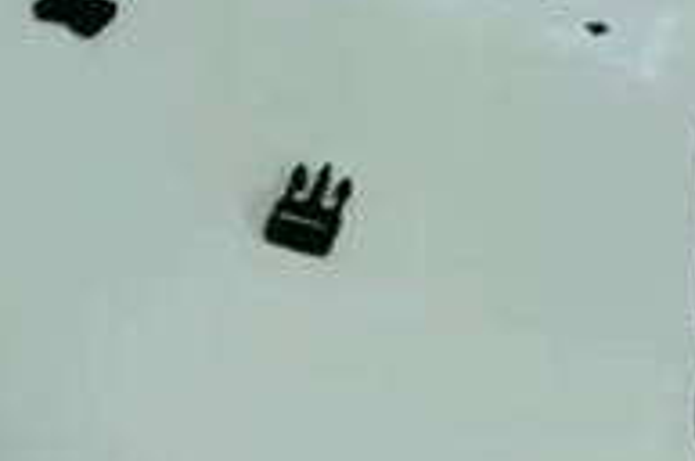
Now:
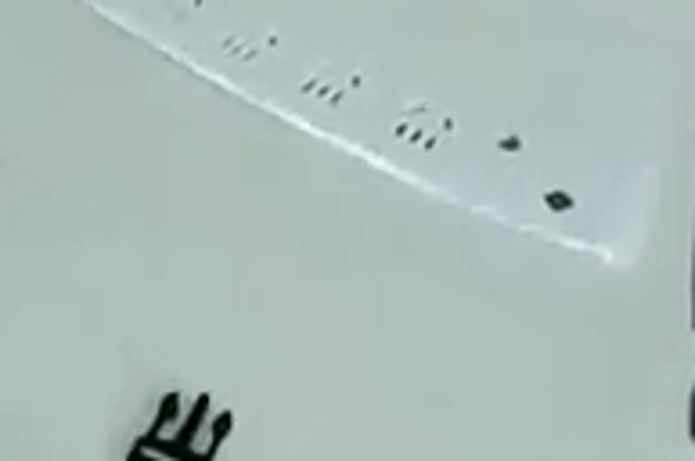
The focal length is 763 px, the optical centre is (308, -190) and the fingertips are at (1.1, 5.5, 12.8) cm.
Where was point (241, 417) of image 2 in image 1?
[359, 182]
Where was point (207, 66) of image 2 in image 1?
out of view
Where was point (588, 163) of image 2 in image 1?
[619, 4]
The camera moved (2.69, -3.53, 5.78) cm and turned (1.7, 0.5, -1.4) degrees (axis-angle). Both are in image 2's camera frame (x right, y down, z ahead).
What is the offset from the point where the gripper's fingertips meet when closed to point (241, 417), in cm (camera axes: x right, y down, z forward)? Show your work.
In image 1: (359, 182)
Lens distortion: too large to triangulate
Estimated depth ≈ 14.7 cm
Right of the camera ≈ -1.7 cm
Down from the camera ≈ 15.4 cm
From the fingertips = (right, down, depth) − fingertips = (-1.7, 15.4, 14.7) − (1.1, 5.5, 12.8) = (-2.8, 9.9, 1.9) cm
Would closing now pinch that exact spot? no
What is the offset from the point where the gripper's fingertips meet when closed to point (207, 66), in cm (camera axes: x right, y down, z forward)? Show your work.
In image 1: out of view, so can't triangulate
Estimated depth ≈ 29.3 cm
Right of the camera ≈ -4.1 cm
Down from the camera ≈ 10.3 cm
From the fingertips = (right, down, depth) − fingertips = (-4.1, 10.3, 29.3) − (1.1, 5.5, 12.8) = (-5.2, 4.8, 16.5) cm
Would closing now pinch that exact spot? no
